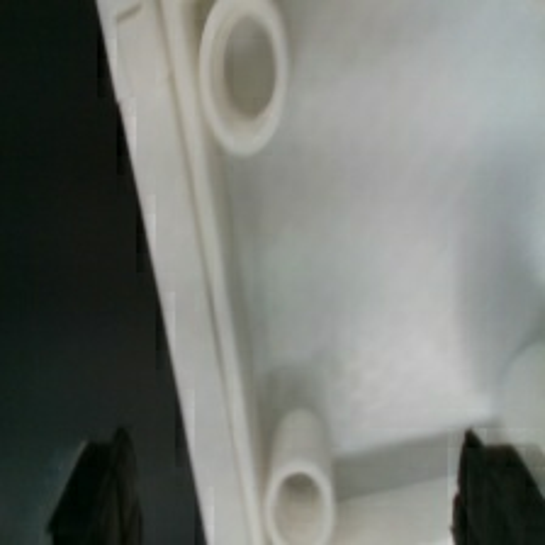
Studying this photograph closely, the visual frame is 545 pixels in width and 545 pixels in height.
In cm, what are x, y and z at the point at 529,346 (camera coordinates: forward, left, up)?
(18.3, -12.0, -2.1)

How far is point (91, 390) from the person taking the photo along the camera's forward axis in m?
0.210

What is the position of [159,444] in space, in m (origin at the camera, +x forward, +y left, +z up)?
(0.213, 0.065, -0.055)

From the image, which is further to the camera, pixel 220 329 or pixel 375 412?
pixel 375 412

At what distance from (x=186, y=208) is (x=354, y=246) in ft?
0.253

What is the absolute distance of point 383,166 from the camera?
0.171 metres

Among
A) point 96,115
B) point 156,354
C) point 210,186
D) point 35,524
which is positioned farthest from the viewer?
point 35,524

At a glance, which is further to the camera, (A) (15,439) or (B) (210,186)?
(A) (15,439)

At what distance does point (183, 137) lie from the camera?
0.150 metres

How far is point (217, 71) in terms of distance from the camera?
0.150 metres

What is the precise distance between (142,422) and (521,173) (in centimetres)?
19.8

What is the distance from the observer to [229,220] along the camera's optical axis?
17.8cm

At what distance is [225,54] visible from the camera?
0.154 meters

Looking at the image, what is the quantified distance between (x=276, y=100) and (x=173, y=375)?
10.5 centimetres

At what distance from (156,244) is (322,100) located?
0.258 ft

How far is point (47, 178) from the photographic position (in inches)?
7.37

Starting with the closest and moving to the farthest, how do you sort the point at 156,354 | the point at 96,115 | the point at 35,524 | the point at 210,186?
the point at 210,186, the point at 96,115, the point at 156,354, the point at 35,524

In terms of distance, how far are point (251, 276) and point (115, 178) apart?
0.230 ft

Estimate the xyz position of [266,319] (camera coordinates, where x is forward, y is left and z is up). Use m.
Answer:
(0.192, 0.005, -0.015)

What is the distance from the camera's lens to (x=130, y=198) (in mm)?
186

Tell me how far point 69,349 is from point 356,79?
0.166 m

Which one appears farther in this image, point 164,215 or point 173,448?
point 173,448

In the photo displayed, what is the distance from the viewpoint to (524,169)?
0.166 meters
